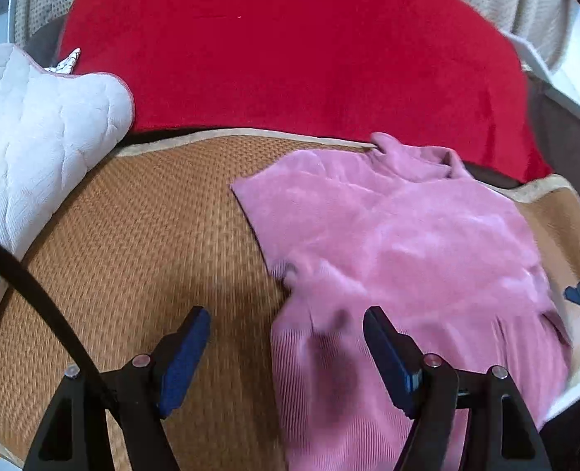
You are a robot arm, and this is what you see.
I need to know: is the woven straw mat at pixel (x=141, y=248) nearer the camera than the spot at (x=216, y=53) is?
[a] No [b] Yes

[b]

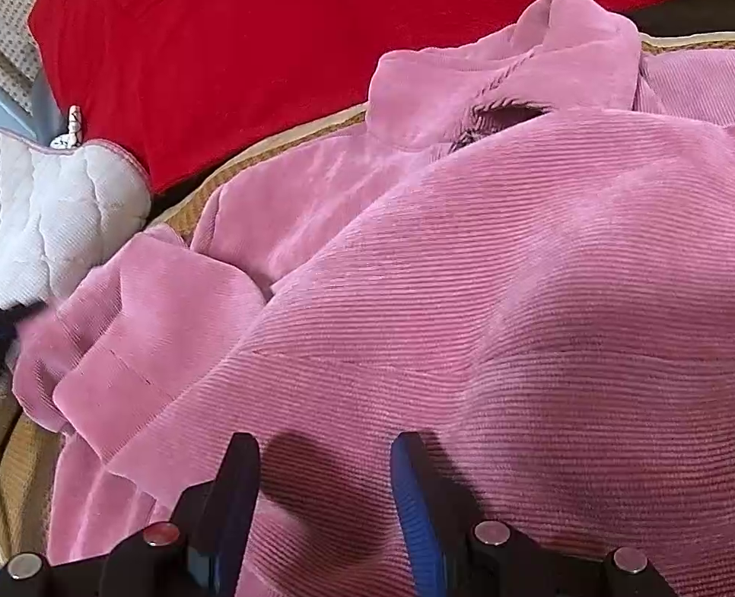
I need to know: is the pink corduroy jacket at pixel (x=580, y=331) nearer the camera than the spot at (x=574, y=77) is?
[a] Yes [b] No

[a]

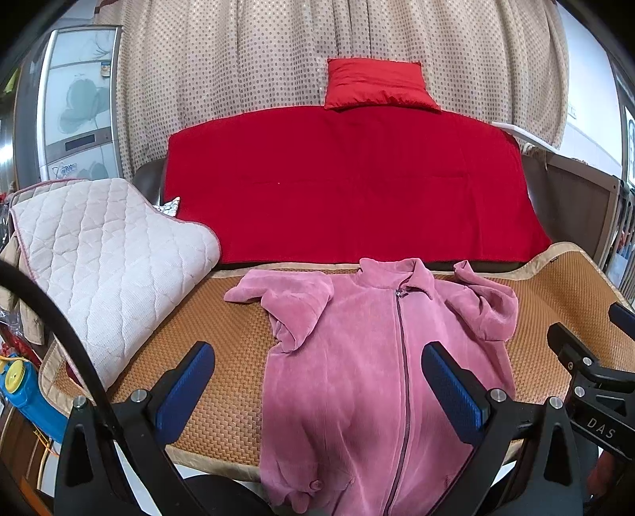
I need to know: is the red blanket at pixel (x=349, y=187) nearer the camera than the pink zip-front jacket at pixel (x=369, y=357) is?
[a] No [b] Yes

[a]

